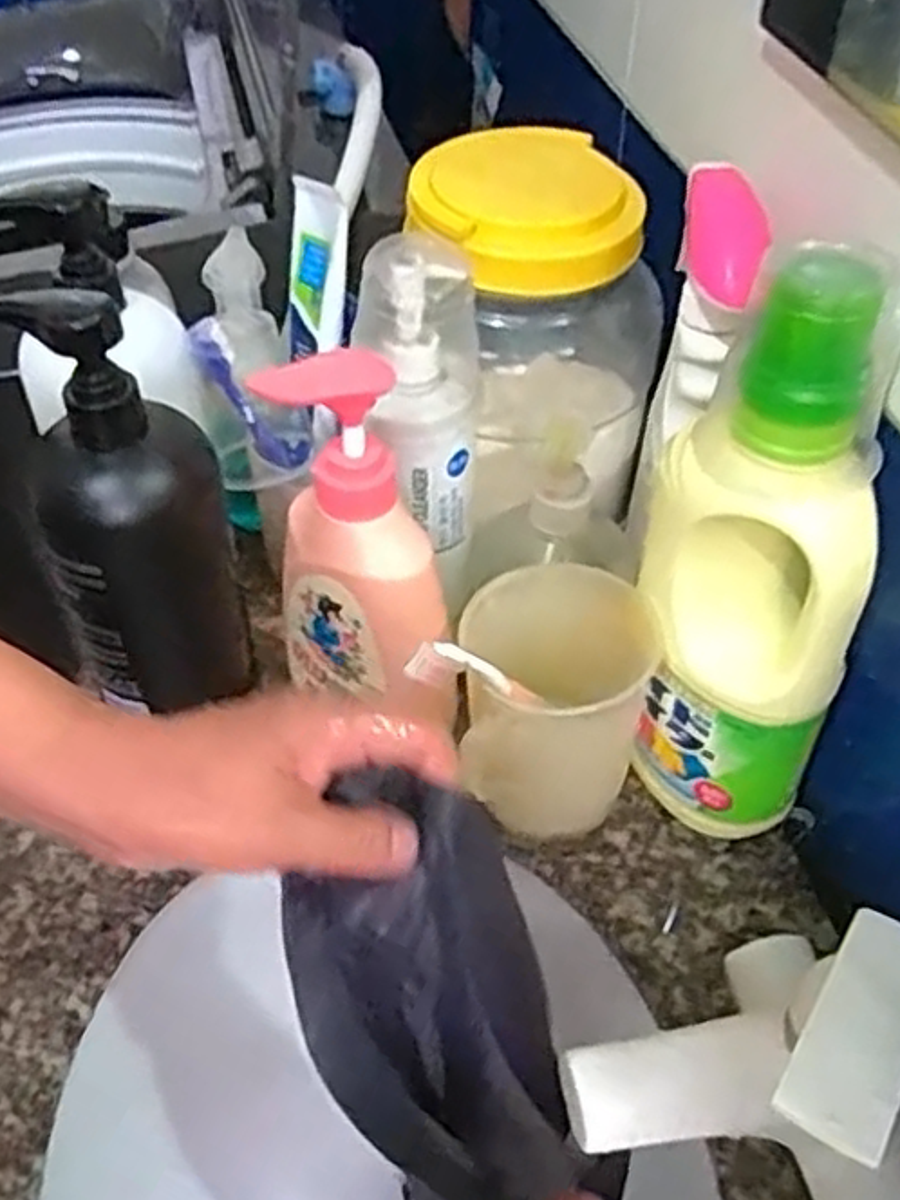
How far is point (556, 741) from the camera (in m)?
0.47
